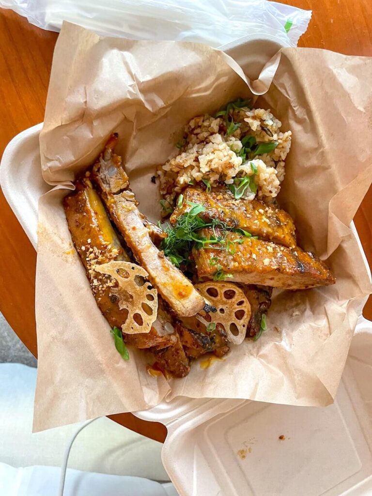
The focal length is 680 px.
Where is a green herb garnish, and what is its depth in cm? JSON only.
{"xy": [190, 235], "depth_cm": 42.5}
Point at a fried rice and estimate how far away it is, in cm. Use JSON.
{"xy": [227, 154], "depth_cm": 42.7}
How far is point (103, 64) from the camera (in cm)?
39.8
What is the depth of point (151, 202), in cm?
46.2
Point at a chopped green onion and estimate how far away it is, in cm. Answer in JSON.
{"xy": [120, 343], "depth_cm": 41.7}
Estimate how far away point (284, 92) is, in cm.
42.8
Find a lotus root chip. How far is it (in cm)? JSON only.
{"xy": [132, 294], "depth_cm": 41.3}
